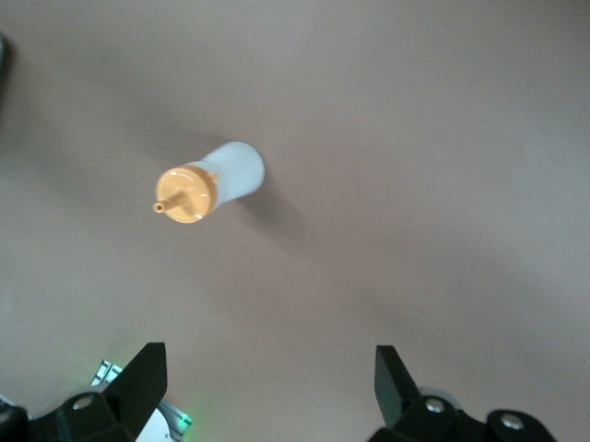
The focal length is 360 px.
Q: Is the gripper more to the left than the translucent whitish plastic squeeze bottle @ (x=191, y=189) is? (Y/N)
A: N.
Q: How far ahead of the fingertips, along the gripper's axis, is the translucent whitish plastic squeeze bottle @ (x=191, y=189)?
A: 6.7 inches.
